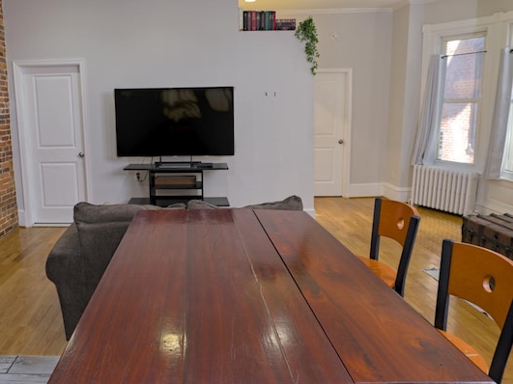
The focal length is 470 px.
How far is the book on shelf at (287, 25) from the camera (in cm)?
548.8
